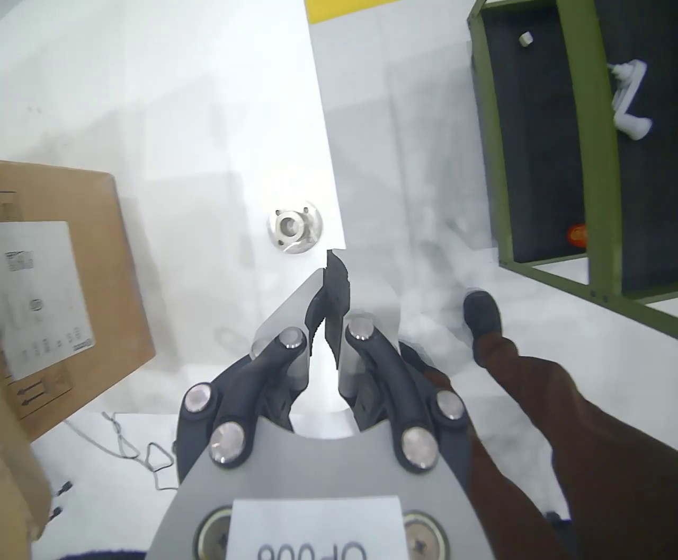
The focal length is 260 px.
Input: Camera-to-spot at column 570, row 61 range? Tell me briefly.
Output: I'd estimate 34.2 cm.
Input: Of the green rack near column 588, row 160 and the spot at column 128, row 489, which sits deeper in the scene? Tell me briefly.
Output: the spot at column 128, row 489
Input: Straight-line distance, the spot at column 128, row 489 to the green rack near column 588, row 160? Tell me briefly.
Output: Roughly 229.3 cm in a straight line.
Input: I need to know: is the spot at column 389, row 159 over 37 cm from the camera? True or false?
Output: True.
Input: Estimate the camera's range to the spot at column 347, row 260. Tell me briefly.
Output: Depth: 10.5 cm.
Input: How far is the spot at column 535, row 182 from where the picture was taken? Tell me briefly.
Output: About 61.8 cm from the camera.
